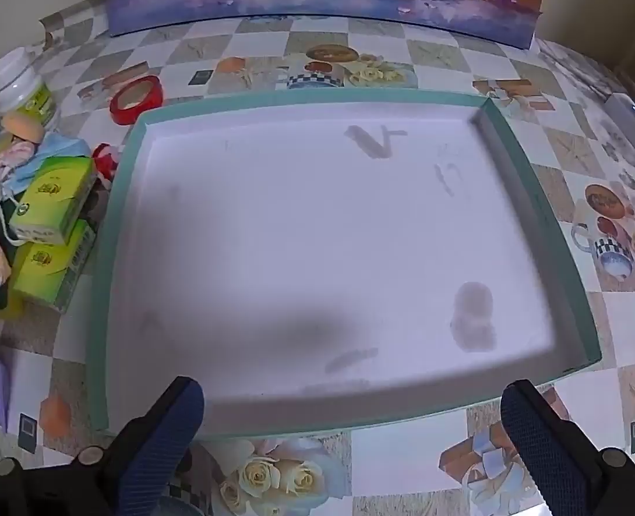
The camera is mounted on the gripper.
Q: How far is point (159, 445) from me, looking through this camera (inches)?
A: Approximately 2.9 inches.
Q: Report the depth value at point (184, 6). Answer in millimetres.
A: That's 360 millimetres.
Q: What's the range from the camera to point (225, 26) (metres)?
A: 0.365 metres, roughly.
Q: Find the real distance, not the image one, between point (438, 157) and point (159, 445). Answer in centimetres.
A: Best guess: 25.9 centimetres.
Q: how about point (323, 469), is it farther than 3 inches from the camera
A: Yep.
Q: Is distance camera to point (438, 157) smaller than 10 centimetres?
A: Nope.
